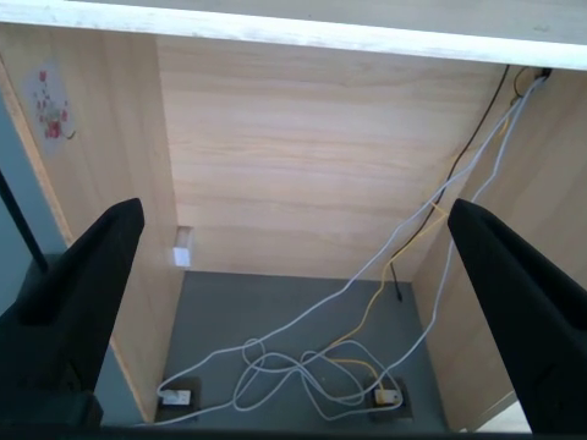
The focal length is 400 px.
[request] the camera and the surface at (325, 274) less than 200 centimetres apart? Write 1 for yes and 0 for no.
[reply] 1
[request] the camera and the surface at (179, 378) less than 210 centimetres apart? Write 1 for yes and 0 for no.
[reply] 1
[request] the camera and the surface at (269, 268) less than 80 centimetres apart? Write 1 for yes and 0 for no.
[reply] 0
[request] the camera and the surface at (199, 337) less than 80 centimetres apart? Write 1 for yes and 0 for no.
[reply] 0
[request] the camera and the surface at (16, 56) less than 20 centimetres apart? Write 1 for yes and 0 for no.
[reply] 0
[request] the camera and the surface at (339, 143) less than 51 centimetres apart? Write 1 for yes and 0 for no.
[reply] 0
